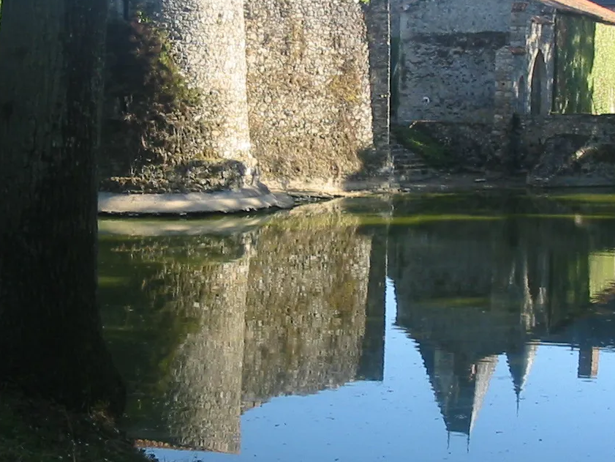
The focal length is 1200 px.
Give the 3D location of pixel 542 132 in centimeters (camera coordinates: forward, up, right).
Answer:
(3079, 253, 606)

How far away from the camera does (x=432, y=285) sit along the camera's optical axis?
1507cm

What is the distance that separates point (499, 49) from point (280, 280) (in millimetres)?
18458

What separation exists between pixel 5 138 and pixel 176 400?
120 inches

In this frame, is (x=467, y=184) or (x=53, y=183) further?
(x=467, y=184)

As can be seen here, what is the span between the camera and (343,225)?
21.3 m

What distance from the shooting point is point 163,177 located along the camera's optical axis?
2230cm

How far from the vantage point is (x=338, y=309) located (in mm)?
13437

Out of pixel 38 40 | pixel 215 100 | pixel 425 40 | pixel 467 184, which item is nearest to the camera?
pixel 38 40

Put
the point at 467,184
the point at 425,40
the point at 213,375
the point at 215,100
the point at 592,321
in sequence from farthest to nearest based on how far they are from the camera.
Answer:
the point at 425,40 > the point at 467,184 > the point at 215,100 > the point at 592,321 > the point at 213,375

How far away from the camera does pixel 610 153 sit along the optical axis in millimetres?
30201

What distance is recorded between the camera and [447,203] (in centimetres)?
2517

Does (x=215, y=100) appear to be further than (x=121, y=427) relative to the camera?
Yes

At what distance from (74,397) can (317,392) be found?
3279 mm

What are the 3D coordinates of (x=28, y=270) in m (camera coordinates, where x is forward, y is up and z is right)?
(6.93, -0.23, -1.62)

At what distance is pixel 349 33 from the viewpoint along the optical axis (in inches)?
1129

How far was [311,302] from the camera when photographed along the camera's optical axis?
45.7ft

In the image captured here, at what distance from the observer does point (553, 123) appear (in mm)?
30636

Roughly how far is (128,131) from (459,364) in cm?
1265

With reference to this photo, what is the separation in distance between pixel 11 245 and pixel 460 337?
6.04 m

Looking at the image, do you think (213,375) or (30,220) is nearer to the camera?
(30,220)

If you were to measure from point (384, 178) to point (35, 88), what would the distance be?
22081 mm

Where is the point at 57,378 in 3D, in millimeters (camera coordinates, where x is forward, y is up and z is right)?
(6991, -857, -1455)
